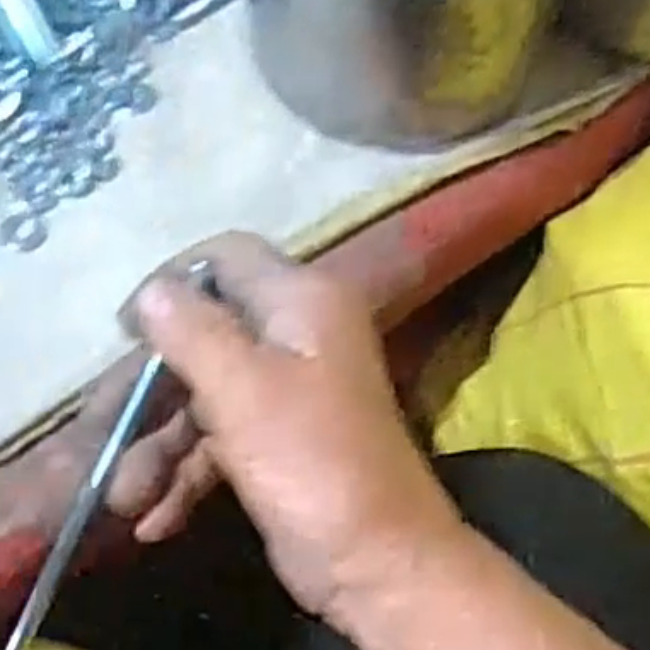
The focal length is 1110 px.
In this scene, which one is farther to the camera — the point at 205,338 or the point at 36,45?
the point at 36,45

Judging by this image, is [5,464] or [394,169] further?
[394,169]

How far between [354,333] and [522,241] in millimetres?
179

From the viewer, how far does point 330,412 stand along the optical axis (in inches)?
12.37

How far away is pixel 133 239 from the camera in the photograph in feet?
1.452

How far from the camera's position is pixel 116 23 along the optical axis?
0.490 metres

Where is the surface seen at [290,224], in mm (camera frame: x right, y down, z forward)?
(-14, -41, 447)

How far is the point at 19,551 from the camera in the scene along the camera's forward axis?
379mm

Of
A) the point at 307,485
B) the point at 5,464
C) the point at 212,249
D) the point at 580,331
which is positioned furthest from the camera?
the point at 580,331

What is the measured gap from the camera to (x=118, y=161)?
1.501 ft

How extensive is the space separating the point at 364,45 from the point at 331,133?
44mm

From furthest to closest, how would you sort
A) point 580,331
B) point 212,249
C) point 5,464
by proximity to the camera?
1. point 580,331
2. point 5,464
3. point 212,249

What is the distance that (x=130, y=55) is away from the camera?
0.485 metres

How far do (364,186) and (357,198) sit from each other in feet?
0.045

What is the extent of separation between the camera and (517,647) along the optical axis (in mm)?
302

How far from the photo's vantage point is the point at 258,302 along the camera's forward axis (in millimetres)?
343

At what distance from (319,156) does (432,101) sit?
0.051 m

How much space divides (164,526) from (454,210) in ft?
0.605

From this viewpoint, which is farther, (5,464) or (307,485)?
(5,464)

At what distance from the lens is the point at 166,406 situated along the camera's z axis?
0.363 m

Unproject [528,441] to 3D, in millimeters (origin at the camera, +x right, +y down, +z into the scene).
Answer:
(85, 49, 472)

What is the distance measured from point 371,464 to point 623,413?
154 millimetres

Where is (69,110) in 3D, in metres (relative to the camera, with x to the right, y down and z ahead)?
(-0.108, -0.091, 0.464)
